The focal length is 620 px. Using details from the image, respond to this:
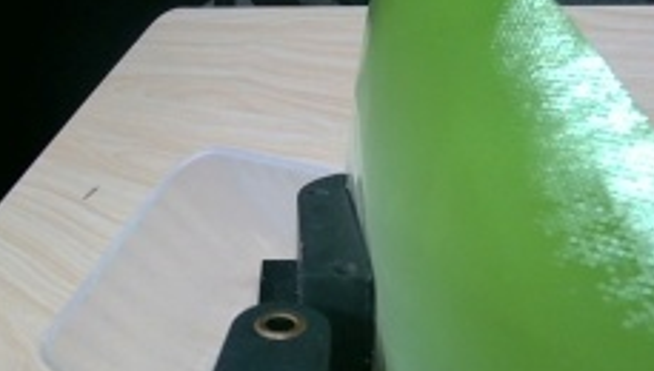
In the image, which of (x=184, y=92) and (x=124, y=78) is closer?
(x=184, y=92)

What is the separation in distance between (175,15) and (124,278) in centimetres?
40.2

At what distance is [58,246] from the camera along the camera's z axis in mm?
469

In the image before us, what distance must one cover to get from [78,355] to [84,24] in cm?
93.8

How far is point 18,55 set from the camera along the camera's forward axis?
981 mm

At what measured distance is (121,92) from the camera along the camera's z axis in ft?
1.894

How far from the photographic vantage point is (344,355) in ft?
0.280

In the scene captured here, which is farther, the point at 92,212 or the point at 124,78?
the point at 124,78

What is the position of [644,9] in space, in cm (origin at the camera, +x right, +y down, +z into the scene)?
(18.6, -10.3, 37.5)

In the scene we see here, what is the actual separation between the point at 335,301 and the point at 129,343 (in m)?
0.247

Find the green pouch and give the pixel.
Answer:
(546,244)

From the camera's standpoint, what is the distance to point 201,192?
0.316 metres

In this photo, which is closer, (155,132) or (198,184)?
(198,184)

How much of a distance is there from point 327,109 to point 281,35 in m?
0.117

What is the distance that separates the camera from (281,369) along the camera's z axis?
0.067 m

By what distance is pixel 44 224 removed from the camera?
0.496 metres

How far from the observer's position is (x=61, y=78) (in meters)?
1.055

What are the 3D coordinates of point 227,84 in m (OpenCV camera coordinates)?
(-0.083, -0.084, 0.510)
